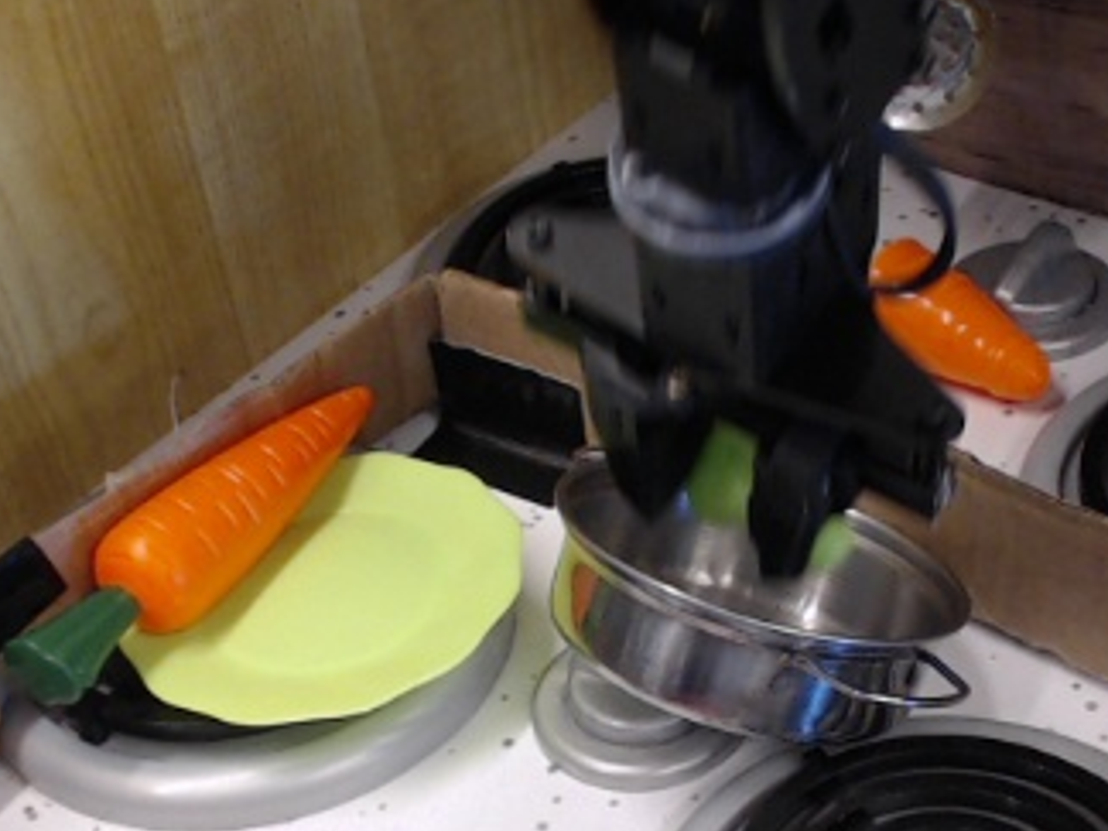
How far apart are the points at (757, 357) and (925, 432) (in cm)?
3.5
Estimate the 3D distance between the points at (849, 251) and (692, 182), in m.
0.057
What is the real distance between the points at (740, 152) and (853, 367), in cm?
6.7
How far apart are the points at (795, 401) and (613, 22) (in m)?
0.087
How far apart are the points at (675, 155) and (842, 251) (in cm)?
5.8
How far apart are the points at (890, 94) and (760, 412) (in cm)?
7.9
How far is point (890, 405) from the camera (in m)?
0.397
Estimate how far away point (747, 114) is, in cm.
33.6
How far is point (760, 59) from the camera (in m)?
0.333
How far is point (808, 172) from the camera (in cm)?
36.6
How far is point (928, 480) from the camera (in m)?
0.410
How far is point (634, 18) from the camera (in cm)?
33.8
